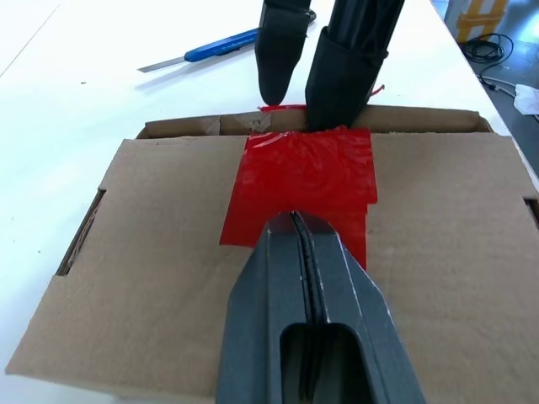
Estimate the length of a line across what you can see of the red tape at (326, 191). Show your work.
True span ≈ 5.0 cm
Endpoints: (236, 176), (376, 200)
Span in pixels = √((376 − 236)² + (200 − 176)²) = 142 px
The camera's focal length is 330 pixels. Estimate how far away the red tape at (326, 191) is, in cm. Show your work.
Depth = focal length × true span ÷ span in pixels = 330 × 5.0 ÷ 142 = 11.6 cm
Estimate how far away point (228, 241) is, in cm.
10.8
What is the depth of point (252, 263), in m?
0.07
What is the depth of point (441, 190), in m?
0.11
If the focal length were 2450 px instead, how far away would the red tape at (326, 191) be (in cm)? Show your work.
Depth = focal length × true span ÷ span in pixels = 2450 × 5.0 ÷ 142 = 86.3 cm
